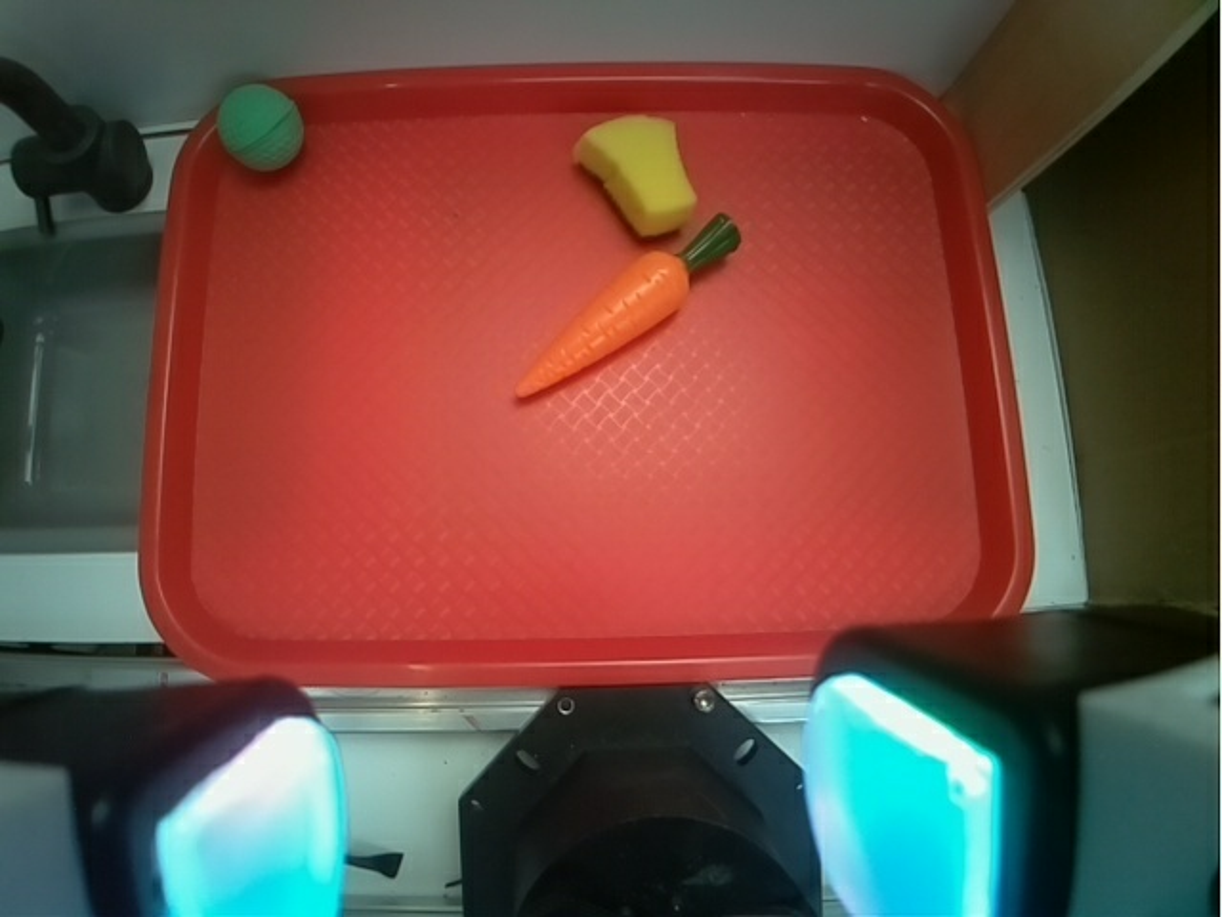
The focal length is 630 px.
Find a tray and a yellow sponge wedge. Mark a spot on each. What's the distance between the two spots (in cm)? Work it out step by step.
Tray: at (791, 469), depth ≈ 30.1 cm
Yellow sponge wedge: at (631, 151), depth ≈ 29.6 cm
Gap in the image plane ≈ 17.0 cm
Depth gap = 30.1 - 29.6 = 0.5 cm
Total distance = sqrt(gap in the image plane^2 + depth gap^2) = sqrt(17.0^2 + 0.5^2) = 17.0 cm
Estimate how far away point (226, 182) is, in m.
0.311
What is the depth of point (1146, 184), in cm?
24.6
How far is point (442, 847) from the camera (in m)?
0.279
